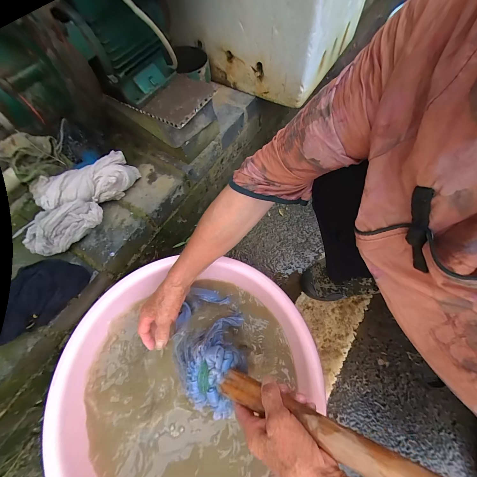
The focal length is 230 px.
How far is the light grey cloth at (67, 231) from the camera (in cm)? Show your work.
Edge pixels: (31, 252), (96, 202)
Real size ≈ 14.6 cm
Size in the image = √((96 − 31)² + (252 − 202)²) = 82 px
Distance from the camera = focal length × real size / size in the image = 230 × 14.6 / 82 = 41.0 cm
